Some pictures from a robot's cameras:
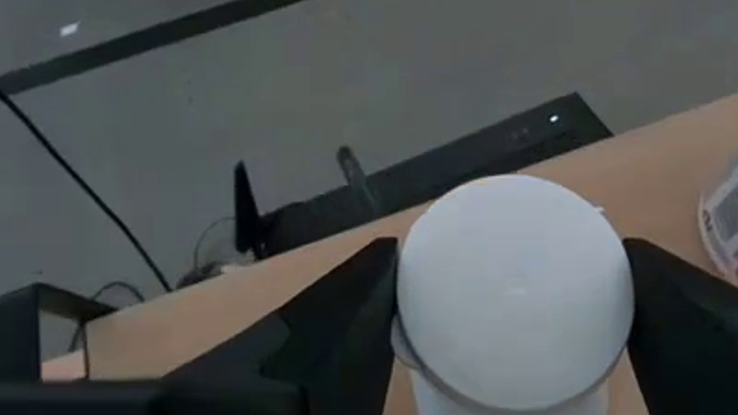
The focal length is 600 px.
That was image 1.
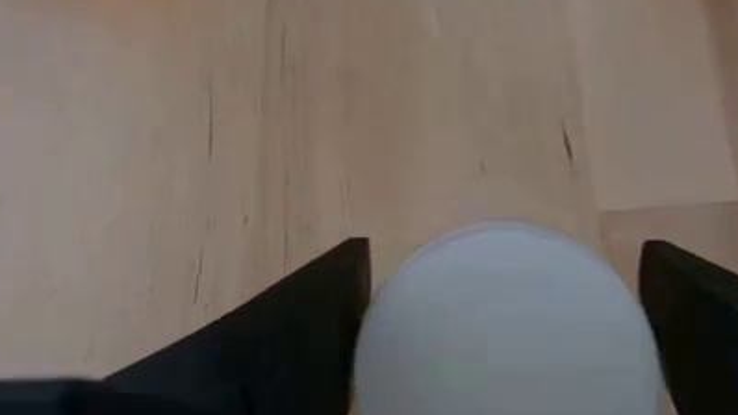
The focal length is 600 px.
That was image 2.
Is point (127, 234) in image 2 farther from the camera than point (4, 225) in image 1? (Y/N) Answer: N.
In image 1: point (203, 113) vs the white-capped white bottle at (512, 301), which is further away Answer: Point (203, 113).
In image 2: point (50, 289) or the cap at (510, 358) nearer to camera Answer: The cap at (510, 358).
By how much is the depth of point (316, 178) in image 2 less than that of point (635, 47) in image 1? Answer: 1.08 meters.
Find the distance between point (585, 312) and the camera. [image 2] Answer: Approx. 0.09 meters.
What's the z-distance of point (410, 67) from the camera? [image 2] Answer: Approx. 0.18 meters.
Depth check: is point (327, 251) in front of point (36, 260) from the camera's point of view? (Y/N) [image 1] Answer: Y.
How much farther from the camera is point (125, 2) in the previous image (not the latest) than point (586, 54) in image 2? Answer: 1.40 meters.
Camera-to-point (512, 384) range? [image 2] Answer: Approx. 0.09 meters.
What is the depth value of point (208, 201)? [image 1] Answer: Approx. 1.32 meters.
